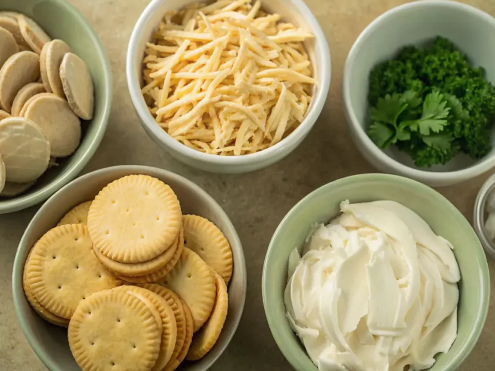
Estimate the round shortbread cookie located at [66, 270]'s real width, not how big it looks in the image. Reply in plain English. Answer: Probably around 4.6 centimeters.
